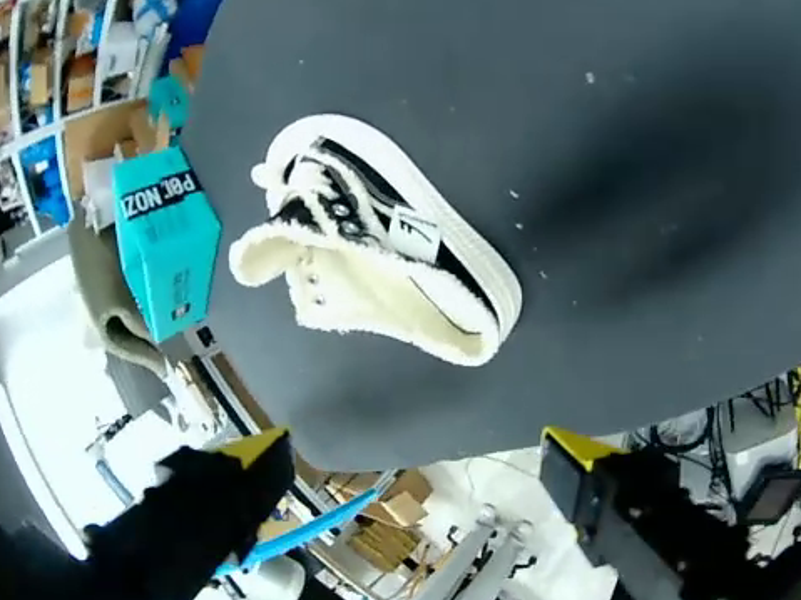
<question>Turn the picture a quarter turn counterclockwise: would the shoe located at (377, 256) be above or below the teal shoebox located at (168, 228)?</question>
<answer>above</answer>
<question>If the camera swivels sideways, in which direction, left or right, does the teal shoebox get centred before it is lost?</question>
<answer>left</answer>
<question>Is `depth(the teal shoebox) - depth(the shoe)` positive or negative?</question>
<answer>positive</answer>
<question>If the two were slid sideways, each keeping its distance from the camera, until they overlapped in the picture, which of the shoe or the teal shoebox would be partly hidden?</question>
<answer>the teal shoebox</answer>
